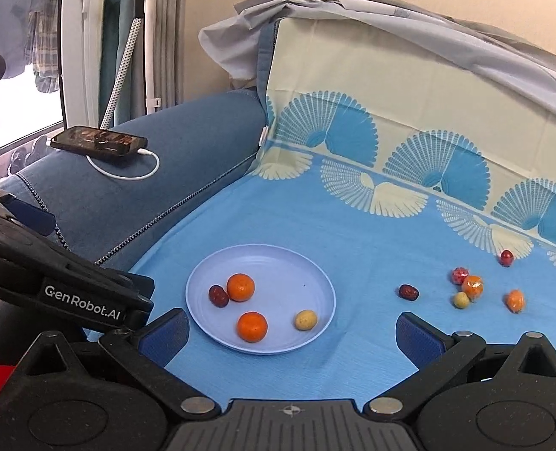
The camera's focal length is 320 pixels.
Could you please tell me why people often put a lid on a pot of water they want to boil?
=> A lid keeps the heat in, so the water boils faster.
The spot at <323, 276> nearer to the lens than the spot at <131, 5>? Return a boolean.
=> True
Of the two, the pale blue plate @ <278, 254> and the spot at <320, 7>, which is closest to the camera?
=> The pale blue plate @ <278, 254>
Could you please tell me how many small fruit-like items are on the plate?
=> There are four small fruit-like items on the plate.
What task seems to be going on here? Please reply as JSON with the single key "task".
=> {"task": "gathering small fruit-like items onto a plate"}
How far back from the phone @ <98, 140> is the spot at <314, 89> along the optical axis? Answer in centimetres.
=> 31.5 centimeters
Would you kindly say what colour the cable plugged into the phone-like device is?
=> The cable is white.
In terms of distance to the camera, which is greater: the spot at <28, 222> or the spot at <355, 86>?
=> The spot at <355, 86>
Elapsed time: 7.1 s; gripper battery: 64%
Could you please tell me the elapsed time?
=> The elapsed time is 7.1 s.
